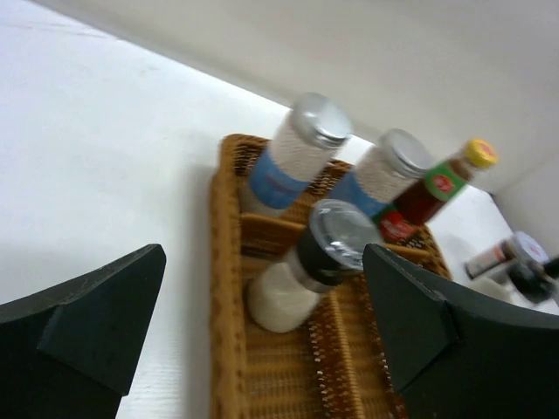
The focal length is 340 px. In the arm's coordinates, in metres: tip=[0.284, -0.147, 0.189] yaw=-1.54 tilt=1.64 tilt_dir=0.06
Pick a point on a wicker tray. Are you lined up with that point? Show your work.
Wicker tray: at (320, 370)
Spot straight below the gripper: (160, 375)
Gap right in the image ≈ 0.137 m
Gap up in the image ≈ 0.020 m
Image right, in the arm's axes = (cos(yaw), sin(yaw)) = (cos(-1.54), sin(-1.54)) = (0.031, -1.000)
Image up, in the arm's axes = (-sin(yaw), cos(yaw)) = (1.000, 0.031)
Move = gap right × image right + gap up × image up = 0.137 × (0.031, -1.000) + 0.020 × (1.000, 0.031) = (0.024, -0.136) m
Target = tip + move = (0.284, -0.147) + (0.024, -0.136) = (0.308, -0.283) m
Length of the move = √(0.024² + (-0.136)²) = 0.138 m
Lined up (within 0.02 m)? 0.138 ≥ 0.02, so no
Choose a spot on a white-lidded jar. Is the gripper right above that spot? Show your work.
White-lidded jar: at (315, 128)
Spot straight below the gripper: (160, 375)
Gap right in the image ≈ 0.056 m
Gap up in the image ≈ 0.163 m
Image right, in the arm's axes = (cos(yaw), sin(yaw)) = (cos(-1.54), sin(-1.54)) = (0.031, -1.000)
Image up, in the arm's axes = (-sin(yaw), cos(yaw)) = (1.000, 0.031)
Move = gap right × image right + gap up × image up = 0.056 × (0.031, -1.000) + 0.163 × (1.000, 0.031) = (0.165, -0.051) m
Target = tip + move = (0.284, -0.147) + (0.165, -0.051) = (0.449, -0.198) m
Length of the move = √(0.165² + (-0.051)²) = 0.173 m
Lined up (within 0.02 m)? 0.173 ≥ 0.02, so no
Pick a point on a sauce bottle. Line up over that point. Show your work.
Sauce bottle: at (416, 205)
Spot straight below the gripper: (160, 375)
Gap right in the image ≈ 0.218 m
Gap up in the image ≈ 0.181 m
Image right, in the arm's axes = (cos(yaw), sin(yaw)) = (cos(-1.54), sin(-1.54)) = (0.031, -1.000)
Image up, in the arm's axes = (-sin(yaw), cos(yaw)) = (1.000, 0.031)
Move = gap right × image right + gap up × image up = 0.218 × (0.031, -1.000) + 0.181 × (1.000, 0.031) = (0.188, -0.212) m
Target = tip + move = (0.284, -0.147) + (0.188, -0.212) = (0.472, -0.359) m
Length of the move = √(0.188² + (-0.212)²) = 0.283 m
Lined up to begin with (within 0.02 m)? 0.283 ≥ 0.02, so no
